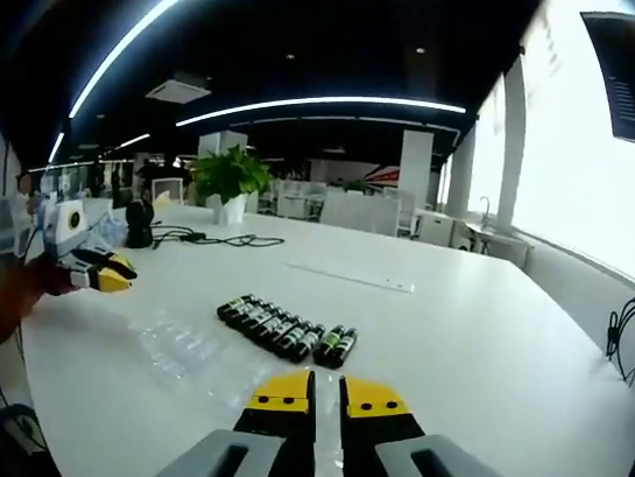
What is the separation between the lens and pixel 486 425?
144 mm

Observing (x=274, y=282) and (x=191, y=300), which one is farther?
(x=274, y=282)

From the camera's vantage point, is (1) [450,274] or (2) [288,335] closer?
(2) [288,335]

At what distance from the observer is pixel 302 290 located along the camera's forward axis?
17.57 inches

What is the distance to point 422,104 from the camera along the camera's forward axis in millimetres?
3521

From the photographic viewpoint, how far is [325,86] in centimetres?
359.2

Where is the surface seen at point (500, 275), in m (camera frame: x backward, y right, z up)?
(-0.629, 0.587, -0.111)

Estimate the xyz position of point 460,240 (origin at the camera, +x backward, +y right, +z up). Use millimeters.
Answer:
(-2325, 1527, -4)

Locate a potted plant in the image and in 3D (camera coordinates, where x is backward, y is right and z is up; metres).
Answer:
(230,179), at (-0.904, -0.342, 0.235)

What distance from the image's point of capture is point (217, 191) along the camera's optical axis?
918 mm

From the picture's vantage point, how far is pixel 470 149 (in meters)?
3.77

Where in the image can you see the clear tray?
(191, 348)

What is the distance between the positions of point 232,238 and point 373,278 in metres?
0.46

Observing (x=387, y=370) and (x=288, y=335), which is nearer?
(x=387, y=370)

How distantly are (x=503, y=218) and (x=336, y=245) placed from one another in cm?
210.3

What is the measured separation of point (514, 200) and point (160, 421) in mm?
2684

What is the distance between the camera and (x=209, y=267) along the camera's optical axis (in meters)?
0.51

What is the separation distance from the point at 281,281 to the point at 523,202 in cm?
218.3

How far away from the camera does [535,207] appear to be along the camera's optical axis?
4.481ft
